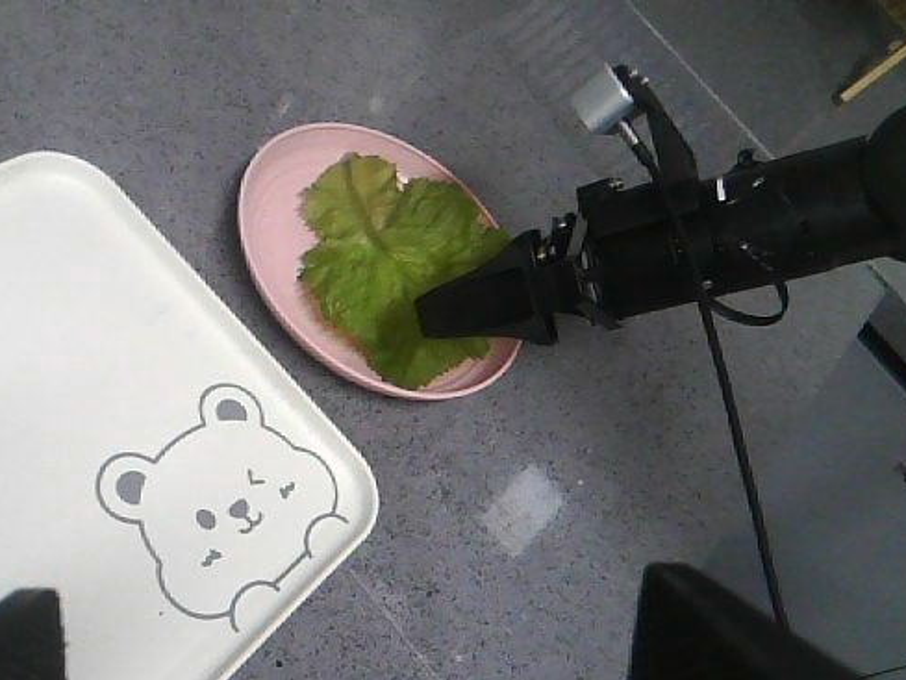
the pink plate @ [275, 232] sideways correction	3 centimetres to the left.
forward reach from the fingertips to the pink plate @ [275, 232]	44 centimetres.
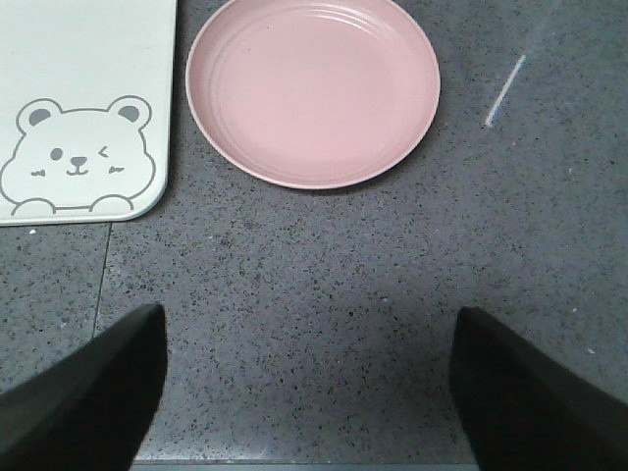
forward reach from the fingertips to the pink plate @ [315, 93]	31 centimetres.
